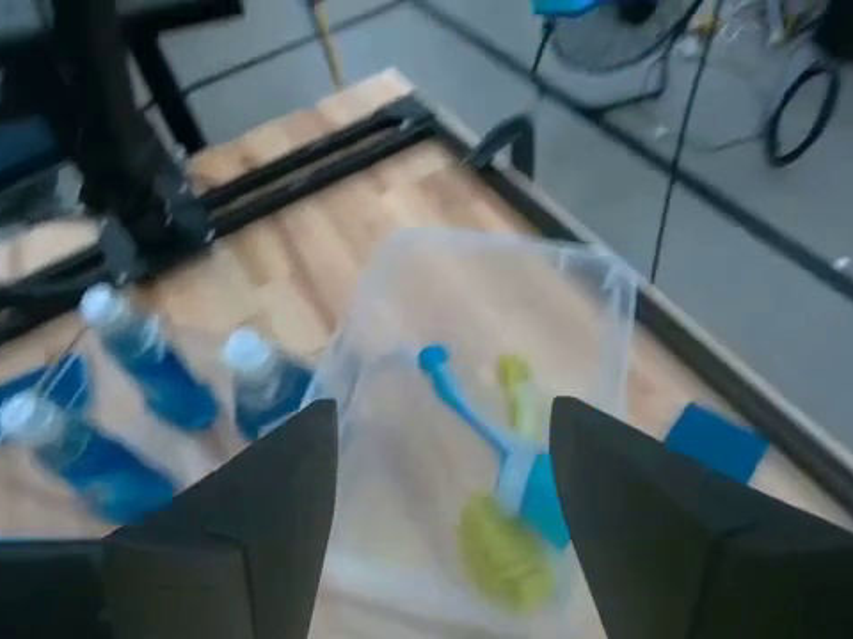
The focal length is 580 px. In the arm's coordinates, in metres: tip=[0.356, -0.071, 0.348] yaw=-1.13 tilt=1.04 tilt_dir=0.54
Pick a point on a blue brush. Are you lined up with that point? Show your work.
Blue brush: pixel (525, 487)
Where the gripper would land if lowered vertically: below the picture
Offset right in the picture ~ 0.025 m
Offset up in the picture ~ 0.068 m
Picture right, in the arm's axes = (cos(yaw), sin(yaw)) = (cos(-1.13), sin(-1.13)) = (0.427, -0.904)
Picture up, in the arm's axes = (-sin(yaw), cos(yaw)) = (0.904, 0.427)
Move = offset right * picture right + offset up * picture up = 0.025 * (0.427, -0.904) + 0.068 * (0.904, 0.427) = (0.072, 0.006) m
Goal = tip + move = (0.356, -0.071) + (0.072, 0.006) = (0.428, -0.065) m
Distance to move = sqrt(0.072**2 + 0.006**2) = 0.072 m
Lined up (within 0.02 m)? 0.072 >= 0.02, so no
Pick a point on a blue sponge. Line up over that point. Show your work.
Blue sponge: pixel (706, 437)
Where the gripper would land if lowered vertically: below the picture
Offset right in the picture ~ 0.181 m
Offset up in the picture ~ 0.161 m
Picture right, in the arm's axes = (cos(yaw), sin(yaw)) = (cos(-1.13), sin(-1.13)) = (0.427, -0.904)
Picture up, in the arm's axes = (-sin(yaw), cos(yaw)) = (0.904, 0.427)
Move = offset right * picture right + offset up * picture up = 0.181 * (0.427, -0.904) + 0.161 * (0.904, 0.427) = (0.223, -0.095) m
Goal = tip + move = (0.356, -0.071) + (0.223, -0.095) = (0.579, -0.166) m
Distance to move = sqrt(0.223**2 + (-0.095)**2) = 0.242 m
Lined up already (within 0.02 m)? 0.242 >= 0.02, so no
